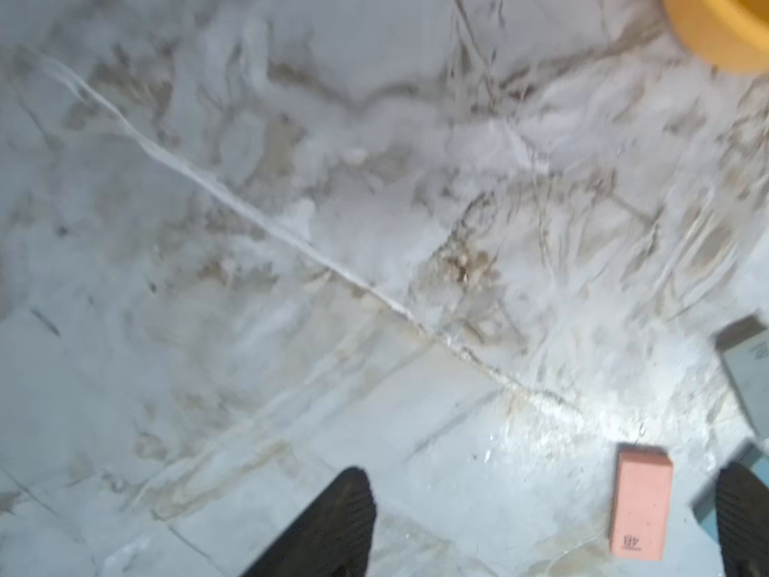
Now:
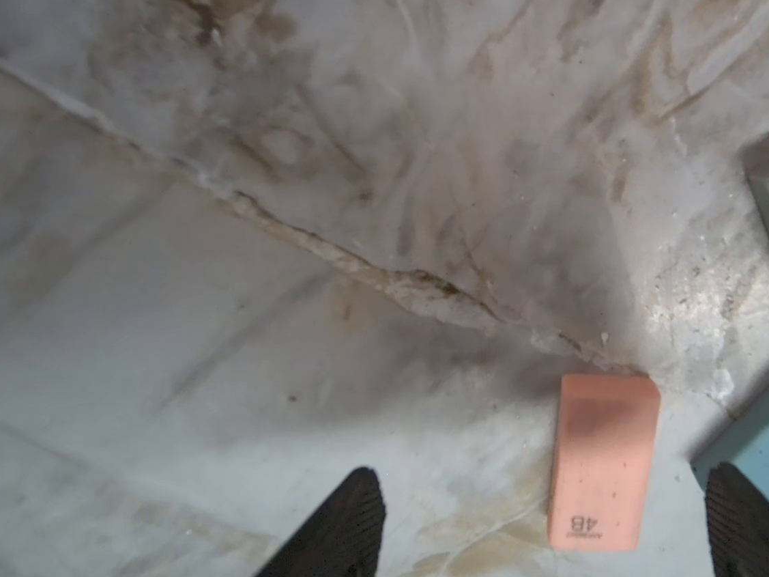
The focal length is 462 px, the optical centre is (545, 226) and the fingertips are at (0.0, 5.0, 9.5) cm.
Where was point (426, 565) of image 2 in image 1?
[536, 568]
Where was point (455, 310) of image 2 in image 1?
[563, 412]
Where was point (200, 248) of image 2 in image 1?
[441, 375]
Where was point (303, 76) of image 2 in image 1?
[501, 295]
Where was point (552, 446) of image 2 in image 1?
[613, 494]
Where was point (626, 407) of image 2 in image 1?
[655, 471]
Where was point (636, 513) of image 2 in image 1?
[661, 537]
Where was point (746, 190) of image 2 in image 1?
[716, 354]
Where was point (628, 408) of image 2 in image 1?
[656, 471]
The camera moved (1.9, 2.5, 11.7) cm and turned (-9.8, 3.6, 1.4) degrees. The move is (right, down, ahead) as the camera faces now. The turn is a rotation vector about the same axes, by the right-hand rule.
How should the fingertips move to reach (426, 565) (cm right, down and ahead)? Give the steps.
Same point in image 1: (536, 568)
Lens distortion: small, but non-square pixels can throw off triangulation
Depth by eye ≈ 13.4 cm
Right of the camera ≈ -3.4 cm
Down from the camera ≈ 9.2 cm
Offset = (right, down, depth) − fingertips = (-3.4, 9.2, 13.4) − (0.0, 5.0, 9.5) = (-3.4, 4.2, 3.9) cm
If I closed now, would that point be between the fingertips? no
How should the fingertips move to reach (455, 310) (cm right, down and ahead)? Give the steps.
Same point in image 1: (563, 412)
Lens distortion: small
Corrected for the turn = (563, 412) rotated by (9.8, -3.6, -1.4) degrees = (537, 325)
Shift in x = 537 − 455 = 82 px
Pixels from centre = 537 − 545 = -8 px
Depth = (focal length × move right − pixels from centre × move ahead) / shift = (462 × 1.9 − (-8) × 11.7) / 82 = (877.8 − (-93.6)) / 82 = 971.4 / 82 = 11.8 cm
Right of the camera ≈ -2.3 cm
Down from the camera ≈ 2.0 cm
Offset = (right, down, depth) − fingertips = (-2.3, 2.0, 11.8) − (0.0, 5.0, 9.5) = (-2.3, -3.0, 2.3) cm
If I closed now, would that point be between the fingertips? no
